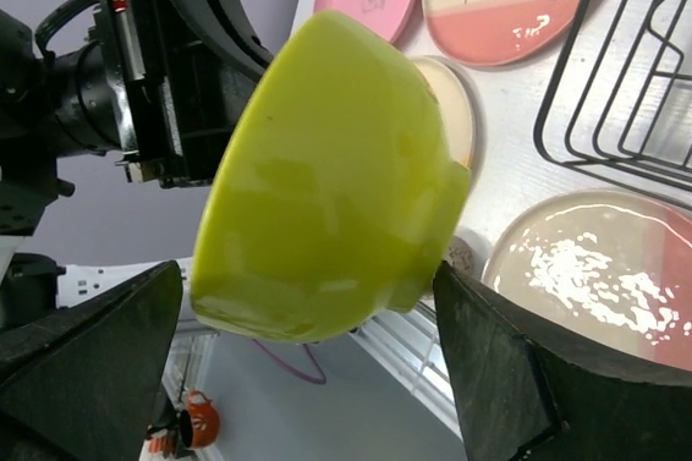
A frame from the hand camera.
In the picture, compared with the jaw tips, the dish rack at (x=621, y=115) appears higher.
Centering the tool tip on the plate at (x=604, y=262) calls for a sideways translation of 24 centimetres right.
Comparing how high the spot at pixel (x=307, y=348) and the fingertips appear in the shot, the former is lower.
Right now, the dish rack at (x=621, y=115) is 36 centimetres from the gripper tips.
